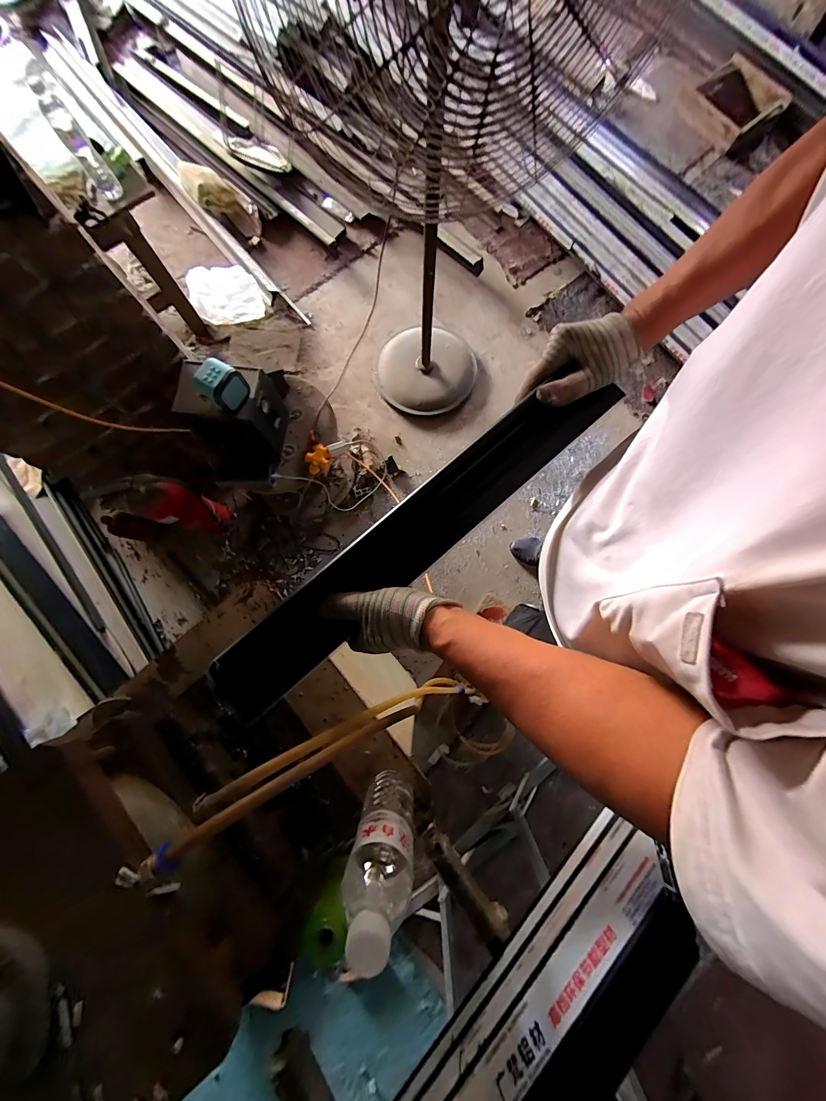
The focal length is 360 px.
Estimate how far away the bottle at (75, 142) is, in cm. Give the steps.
Edge pixels: (31, 66), (122, 199)
Physical size ≈ 43.5 cm
Apparent size = √((122 - 31)² + (199 - 66)²) = 161 px
Depth = focal length · physical size / apparent size = 360 · 43.5 / 161 = 97.3 cm
